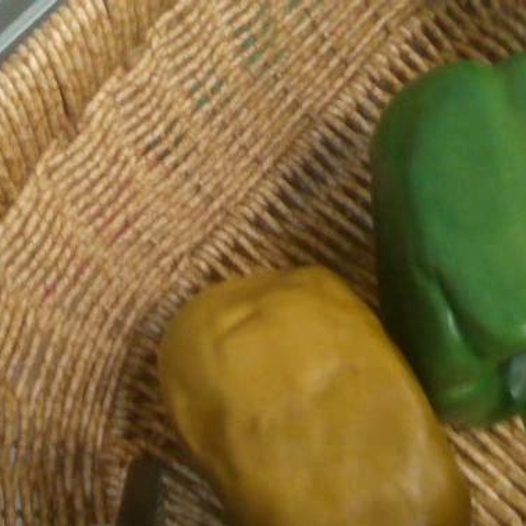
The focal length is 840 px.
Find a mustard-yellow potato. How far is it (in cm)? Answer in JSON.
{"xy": [316, 433], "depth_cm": 18.2}
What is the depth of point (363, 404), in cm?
18.5
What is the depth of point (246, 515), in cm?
18.5
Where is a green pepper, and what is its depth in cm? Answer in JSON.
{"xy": [504, 223], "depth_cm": 18.4}
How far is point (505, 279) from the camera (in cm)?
18.1
